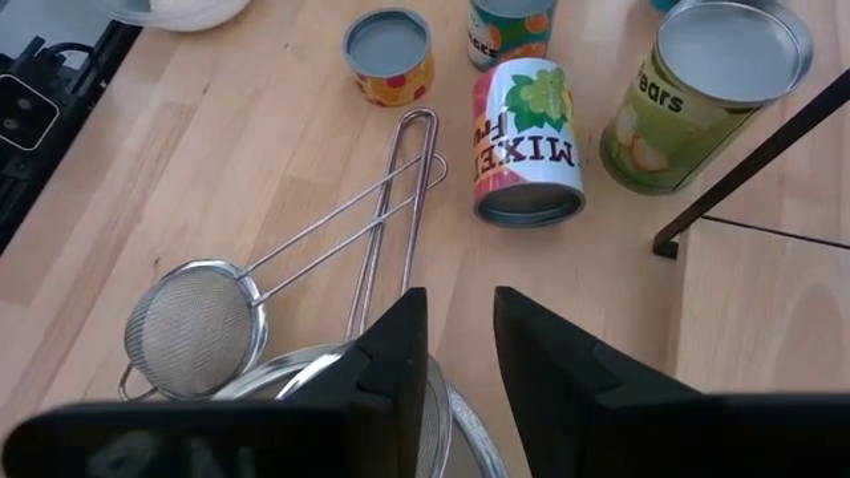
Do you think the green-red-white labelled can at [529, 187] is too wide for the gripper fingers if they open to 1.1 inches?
yes
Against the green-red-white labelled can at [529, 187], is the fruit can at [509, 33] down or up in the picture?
up
